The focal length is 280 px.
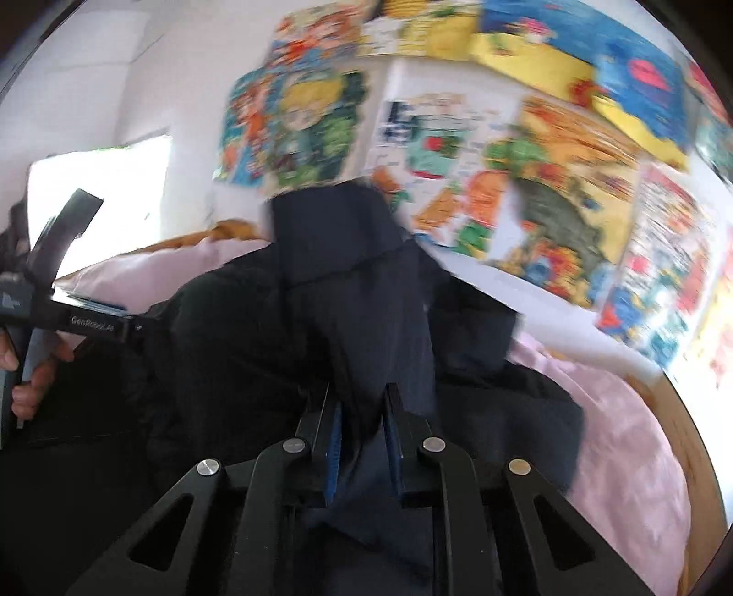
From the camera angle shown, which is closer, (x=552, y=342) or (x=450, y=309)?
(x=450, y=309)

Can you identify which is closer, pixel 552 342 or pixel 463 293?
pixel 463 293

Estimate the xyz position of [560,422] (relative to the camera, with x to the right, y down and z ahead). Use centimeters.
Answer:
(20.6, 11.3, 23.4)

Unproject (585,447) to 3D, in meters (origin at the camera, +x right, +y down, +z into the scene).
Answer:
(0.271, 0.163, 0.243)

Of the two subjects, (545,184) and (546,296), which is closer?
(545,184)

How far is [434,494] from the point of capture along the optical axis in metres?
0.064

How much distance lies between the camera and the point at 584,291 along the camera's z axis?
0.407 m

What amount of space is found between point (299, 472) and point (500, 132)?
54.2cm

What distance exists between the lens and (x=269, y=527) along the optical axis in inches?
1.77

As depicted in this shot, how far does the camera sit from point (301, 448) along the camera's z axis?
0.072m

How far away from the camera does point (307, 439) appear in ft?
0.261

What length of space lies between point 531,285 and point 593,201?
207 mm

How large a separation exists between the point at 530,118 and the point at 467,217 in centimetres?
23.7

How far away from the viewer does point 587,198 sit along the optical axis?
1.141ft

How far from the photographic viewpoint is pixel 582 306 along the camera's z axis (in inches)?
16.47

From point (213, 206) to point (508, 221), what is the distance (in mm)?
801

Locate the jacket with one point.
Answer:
[348, 275]

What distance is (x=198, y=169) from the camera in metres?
0.709
